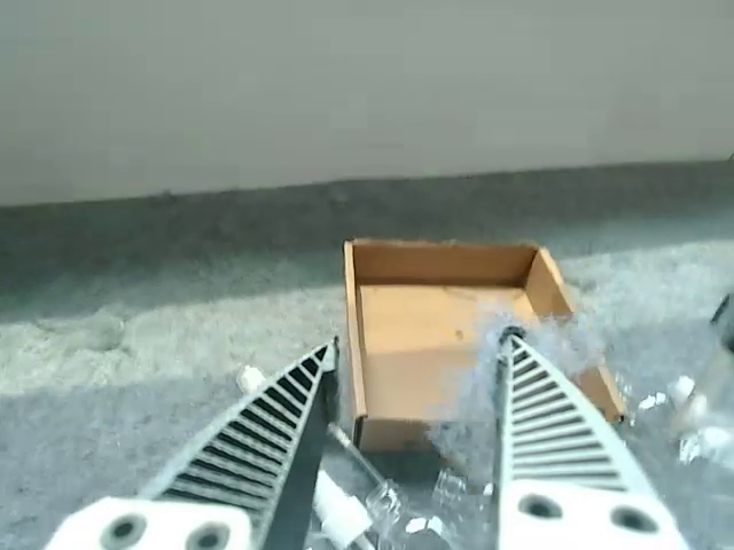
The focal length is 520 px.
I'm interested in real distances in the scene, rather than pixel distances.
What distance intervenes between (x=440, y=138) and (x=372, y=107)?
81mm

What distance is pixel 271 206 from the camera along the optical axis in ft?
1.495

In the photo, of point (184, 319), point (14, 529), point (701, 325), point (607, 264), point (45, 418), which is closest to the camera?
point (14, 529)

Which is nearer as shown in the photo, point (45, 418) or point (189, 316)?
point (45, 418)

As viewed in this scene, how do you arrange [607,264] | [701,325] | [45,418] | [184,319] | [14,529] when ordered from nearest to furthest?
[14,529], [45,418], [184,319], [701,325], [607,264]

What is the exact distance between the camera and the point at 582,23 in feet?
1.491

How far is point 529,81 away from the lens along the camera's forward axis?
0.486 meters

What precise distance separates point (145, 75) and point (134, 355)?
220 millimetres

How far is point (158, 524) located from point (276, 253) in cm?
34.4

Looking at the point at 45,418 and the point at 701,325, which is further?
the point at 701,325

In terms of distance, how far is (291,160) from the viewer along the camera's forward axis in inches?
19.18

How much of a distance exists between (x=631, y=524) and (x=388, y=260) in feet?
1.099

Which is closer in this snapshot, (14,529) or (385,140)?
(14,529)

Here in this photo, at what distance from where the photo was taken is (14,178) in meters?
0.439

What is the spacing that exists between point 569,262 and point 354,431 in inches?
9.70

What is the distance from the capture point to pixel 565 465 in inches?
3.36

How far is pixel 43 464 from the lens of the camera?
11.22 inches

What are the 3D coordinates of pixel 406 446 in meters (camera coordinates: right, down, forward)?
(0.023, 0.101, 0.304)

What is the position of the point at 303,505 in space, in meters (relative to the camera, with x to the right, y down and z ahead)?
(-0.012, 0.044, 0.098)

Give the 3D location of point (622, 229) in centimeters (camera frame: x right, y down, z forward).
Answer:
(23.4, -4.0, 47.6)

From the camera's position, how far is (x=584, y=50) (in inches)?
18.69

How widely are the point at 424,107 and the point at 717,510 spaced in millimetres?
373

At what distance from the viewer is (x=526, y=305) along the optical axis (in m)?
0.406
